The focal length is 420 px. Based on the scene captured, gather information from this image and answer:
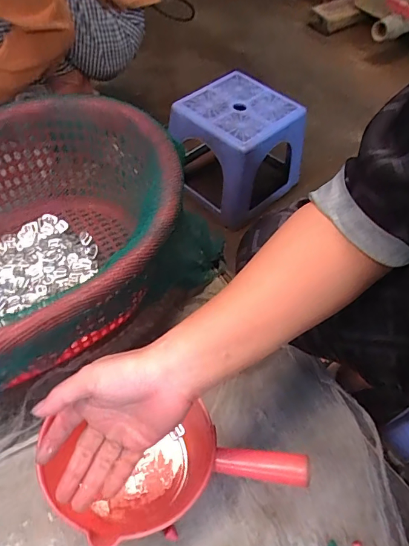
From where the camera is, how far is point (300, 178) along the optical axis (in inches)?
41.75

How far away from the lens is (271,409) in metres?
0.586

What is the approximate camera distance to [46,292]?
0.669 meters

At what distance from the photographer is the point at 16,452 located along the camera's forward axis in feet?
1.760

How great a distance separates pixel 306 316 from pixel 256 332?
4.7 centimetres

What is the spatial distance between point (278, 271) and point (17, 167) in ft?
1.883

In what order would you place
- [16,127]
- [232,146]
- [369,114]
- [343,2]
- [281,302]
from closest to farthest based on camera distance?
1. [281,302]
2. [16,127]
3. [232,146]
4. [369,114]
5. [343,2]

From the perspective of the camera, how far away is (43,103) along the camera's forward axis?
66.6 cm

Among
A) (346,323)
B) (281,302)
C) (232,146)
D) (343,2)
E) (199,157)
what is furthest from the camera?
(343,2)

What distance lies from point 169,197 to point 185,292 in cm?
19.5

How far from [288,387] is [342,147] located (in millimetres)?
751

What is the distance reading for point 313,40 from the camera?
1.380 m

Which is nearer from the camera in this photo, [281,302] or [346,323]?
[281,302]

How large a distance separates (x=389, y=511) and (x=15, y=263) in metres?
0.643

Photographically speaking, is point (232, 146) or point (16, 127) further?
point (232, 146)

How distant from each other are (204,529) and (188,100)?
78.2 centimetres

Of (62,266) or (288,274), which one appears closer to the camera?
(288,274)

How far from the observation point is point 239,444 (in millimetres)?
565

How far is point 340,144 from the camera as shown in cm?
110.6

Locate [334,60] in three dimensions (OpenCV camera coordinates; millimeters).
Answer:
(413, -672, 1331)

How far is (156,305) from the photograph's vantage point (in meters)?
0.659

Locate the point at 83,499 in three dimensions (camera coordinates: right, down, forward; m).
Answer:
(-0.099, 0.185, 0.343)

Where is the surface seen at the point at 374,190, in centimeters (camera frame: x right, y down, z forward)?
(12.1, -5.8, 29.9)
